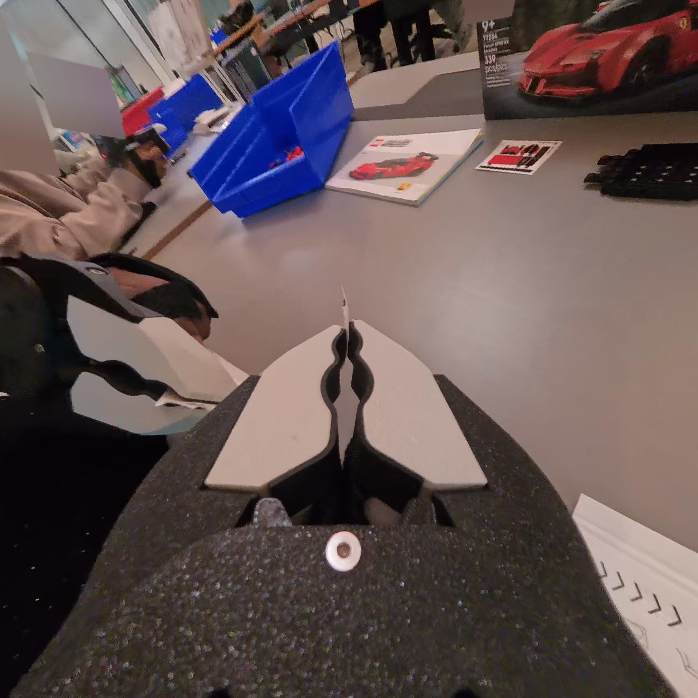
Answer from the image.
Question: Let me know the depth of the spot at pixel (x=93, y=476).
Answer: 24.1 centimetres

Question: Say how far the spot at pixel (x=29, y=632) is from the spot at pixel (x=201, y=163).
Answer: 58.5 centimetres

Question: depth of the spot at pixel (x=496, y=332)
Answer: 22.1 centimetres

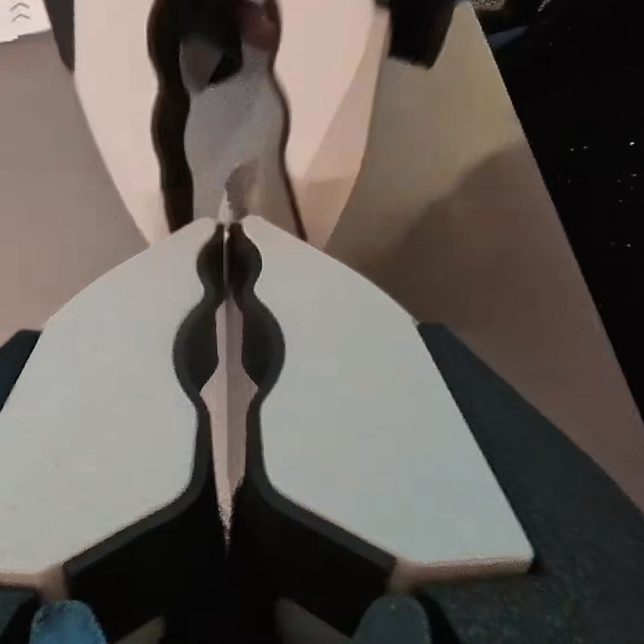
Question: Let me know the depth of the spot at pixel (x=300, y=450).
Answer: 7.9 centimetres

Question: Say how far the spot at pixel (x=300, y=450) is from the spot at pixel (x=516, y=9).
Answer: 55.4 centimetres

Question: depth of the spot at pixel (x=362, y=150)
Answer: 14.5 centimetres

